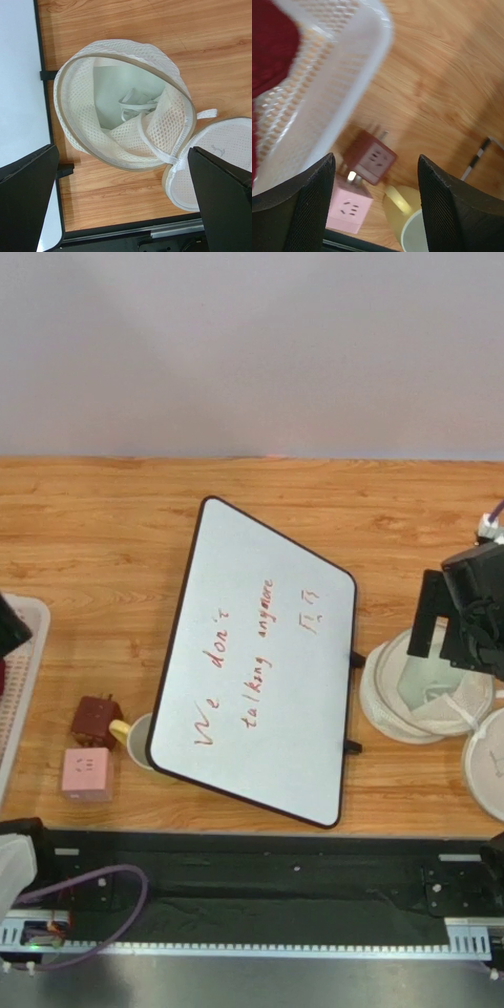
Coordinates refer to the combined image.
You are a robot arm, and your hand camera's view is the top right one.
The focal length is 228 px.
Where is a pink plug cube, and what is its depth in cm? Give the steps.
Pixel: (347, 207)
Edges: (345, 232), (356, 179)
Size in the image = √((356 − 345)² + (232 − 179)²) = 54 px
True size ≈ 7.6 cm
Depth = focal length × true size ÷ size in the image = 228 × 7.6 ÷ 54 = 32.1 cm
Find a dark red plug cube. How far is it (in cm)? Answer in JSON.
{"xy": [371, 160], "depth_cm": 32.1}
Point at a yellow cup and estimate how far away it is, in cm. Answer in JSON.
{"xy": [408, 220], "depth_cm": 30.5}
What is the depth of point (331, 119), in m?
0.245
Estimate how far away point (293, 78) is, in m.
0.319
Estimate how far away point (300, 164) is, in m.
0.254
